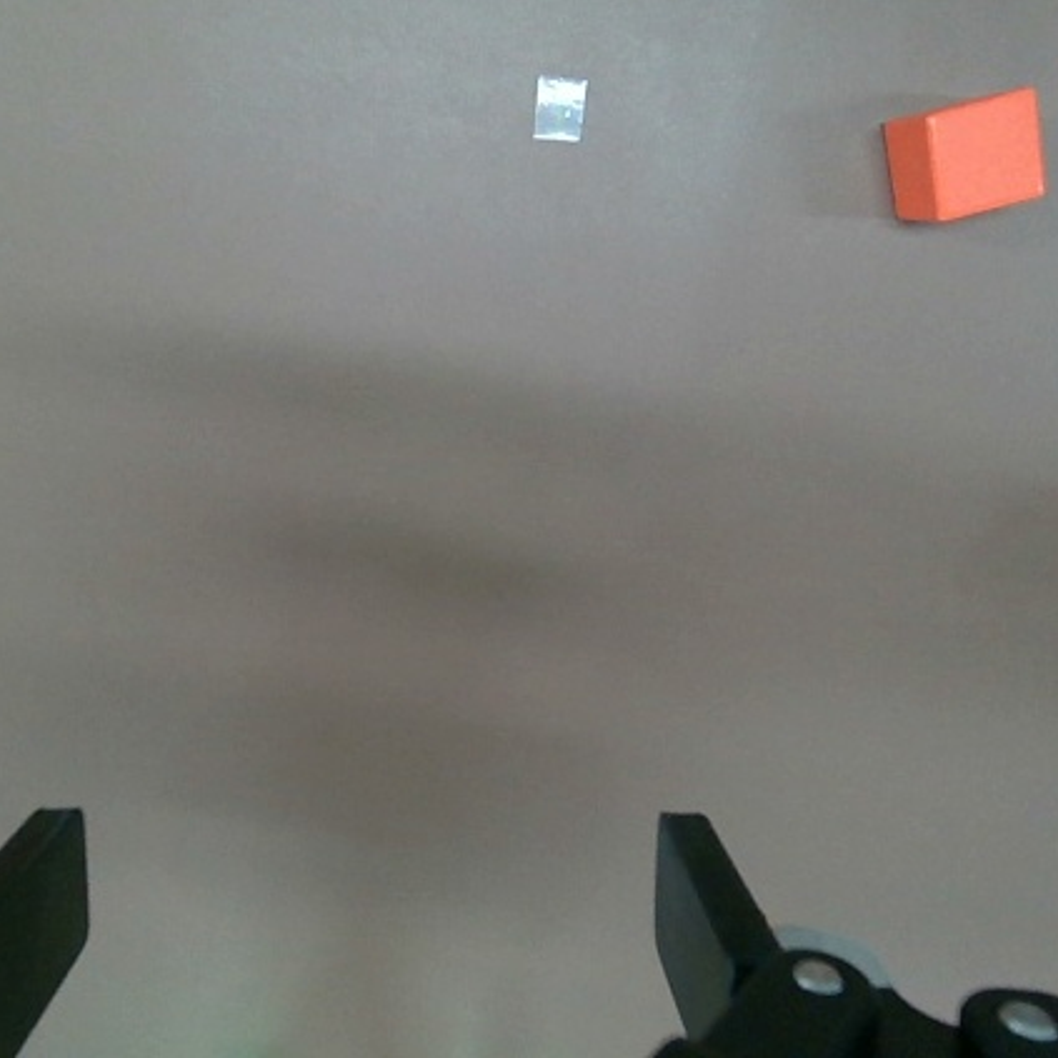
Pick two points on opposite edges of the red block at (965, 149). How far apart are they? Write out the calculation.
Actual span: about 5.0 cm
Edges: (955, 106), (980, 211)
Span in the image = sqrt((980 - 955)^2 + (211 - 106)^2) = 108 px
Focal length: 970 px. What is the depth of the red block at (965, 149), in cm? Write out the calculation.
Distance from the camera = focal length * actual span / span in the image = 970 * 5.0 / 108 = 44.9 cm
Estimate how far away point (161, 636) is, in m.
0.58
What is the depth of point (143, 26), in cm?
48.3
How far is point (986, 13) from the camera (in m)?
0.47
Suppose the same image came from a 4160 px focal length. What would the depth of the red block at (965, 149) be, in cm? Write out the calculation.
Distance from the camera = focal length * actual span / span in the image = 4160 * 5.0 / 108 = 192.6 cm
